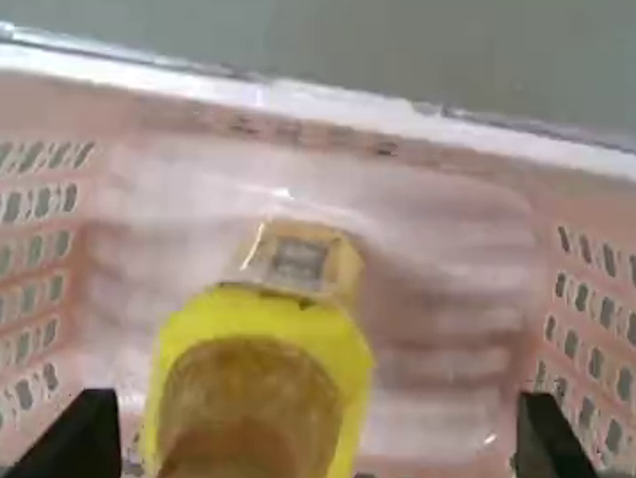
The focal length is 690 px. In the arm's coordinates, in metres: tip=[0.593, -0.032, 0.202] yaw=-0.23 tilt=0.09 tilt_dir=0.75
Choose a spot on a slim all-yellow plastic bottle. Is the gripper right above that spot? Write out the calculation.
Slim all-yellow plastic bottle: at (253, 414)
Spot straight below the gripper: (323, 373)
Offset right in the picture: about -0.015 m
Offset up in the picture: about -0.002 m
Picture right, in the arm's axes = (cos(yaw), sin(yaw)) = (cos(-0.23), sin(-0.23)) = (0.974, -0.228)
Picture up, in the arm's axes = (-sin(yaw), cos(yaw)) = (0.228, 0.974)
Move = offset right * picture right + offset up * picture up = -0.015 * (0.974, -0.228) + (-0.002) * (0.228, 0.974) = (-0.015, 0.001) m
New position = tip + move = (0.593, -0.032) + (-0.015, 0.001) = (0.578, -0.031) m
Distance to move = sqrt((-0.015)^2 + 0.001^2) = 0.015 m
Lined up (within 0.02 m)? 0.015 < 0.02, so yes
